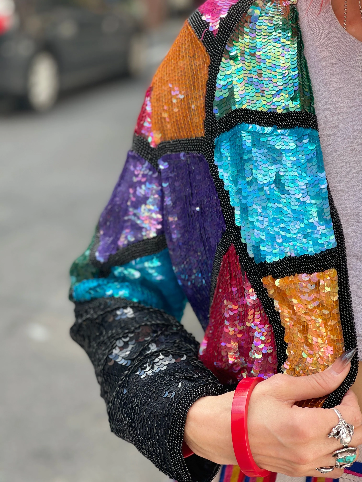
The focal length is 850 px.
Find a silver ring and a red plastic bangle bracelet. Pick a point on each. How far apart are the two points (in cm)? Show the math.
Silver ring: at (341, 430), depth ≈ 62.9 cm
Red plastic bangle bracelet: at (243, 428), depth ≈ 63.5 cm
Offset in the image plane ≈ 7.3 cm
Depth offset = 63.5 - 62.9 = 0.6 cm
Distance = sqrt(offset in the image plane^2 + depth offset^2) = sqrt(7.3^2 + 0.6^2) = 7.3 cm
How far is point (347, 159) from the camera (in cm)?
65.8
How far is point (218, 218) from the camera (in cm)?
68.2
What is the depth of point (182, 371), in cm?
69.9
